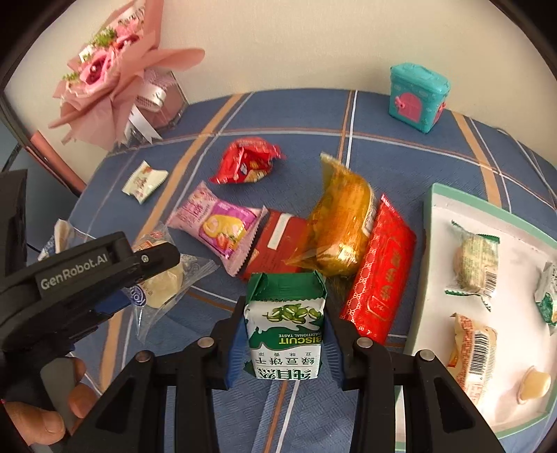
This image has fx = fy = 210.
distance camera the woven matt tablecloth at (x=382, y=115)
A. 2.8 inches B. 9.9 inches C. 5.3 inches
B
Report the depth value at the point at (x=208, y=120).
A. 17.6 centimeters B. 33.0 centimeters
B
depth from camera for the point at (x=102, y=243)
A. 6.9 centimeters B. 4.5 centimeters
A
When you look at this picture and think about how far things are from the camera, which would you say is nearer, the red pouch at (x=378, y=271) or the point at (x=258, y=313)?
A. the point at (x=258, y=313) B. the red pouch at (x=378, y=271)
A
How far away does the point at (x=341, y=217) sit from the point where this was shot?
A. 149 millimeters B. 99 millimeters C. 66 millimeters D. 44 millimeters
A
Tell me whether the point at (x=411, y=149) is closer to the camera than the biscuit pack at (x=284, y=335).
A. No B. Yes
A
